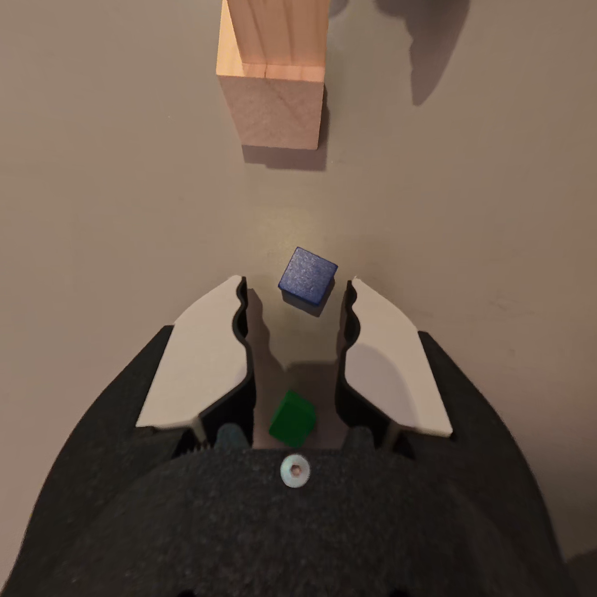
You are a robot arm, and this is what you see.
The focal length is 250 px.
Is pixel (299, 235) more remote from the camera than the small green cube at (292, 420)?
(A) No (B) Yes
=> B
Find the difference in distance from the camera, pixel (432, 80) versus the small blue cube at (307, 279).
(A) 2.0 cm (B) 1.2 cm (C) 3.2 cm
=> C
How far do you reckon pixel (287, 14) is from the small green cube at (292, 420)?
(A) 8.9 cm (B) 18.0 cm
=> B
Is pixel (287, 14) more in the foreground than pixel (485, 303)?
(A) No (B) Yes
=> B
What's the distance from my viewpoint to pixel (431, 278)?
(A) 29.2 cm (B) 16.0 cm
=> B
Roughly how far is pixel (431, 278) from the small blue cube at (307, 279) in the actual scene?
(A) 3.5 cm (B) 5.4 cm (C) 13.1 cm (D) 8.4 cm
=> D
